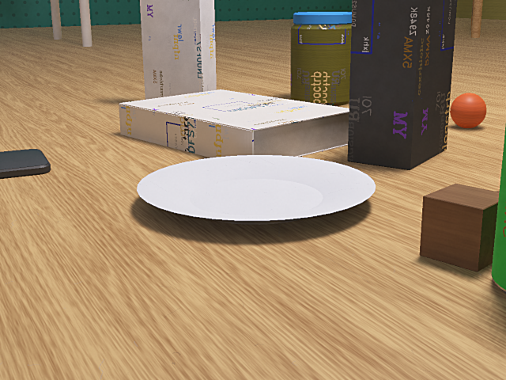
Query: What distance is there between the book at <236, 124> and the block at <459, 226>, in mm? Reply in plain English.
Result: It comes to 287 millimetres.
Query: What distance is there between the ball at <468, 110> and the surface at <17, 195>, in mm? Reply in plain English.
Result: It comes to 486 millimetres.
Query: What distance is there between the plate at <256, 188> and the surface at <43, 5>, in mm? Reply in plain English.
Result: It comes to 2906 millimetres.
Query: What distance is there between the surface at <198, 164> and the surface at <325, 171>, in mm? Reply in plain English.
Result: It comes to 106 millimetres.
Query: What distance is there between the surface at <366, 113> and the surface at <360, 11>, in mm? Reply in plain English.
Result: It comes to 89 millimetres.
Query: Who's closer to the camera, the plate at <256, 188> or the ball at <468, 110>? Reply in plain English.
Result: I'd say the plate.
Query: Between the book at <236, 124> and the block at <459, 226>, which is at greater depth? Reply in plain English.
Result: The book is deeper.
Query: distance camera the surface at <325, 171>
Measure in mm. Reply in plain English.
Result: Estimated at 553 millimetres.
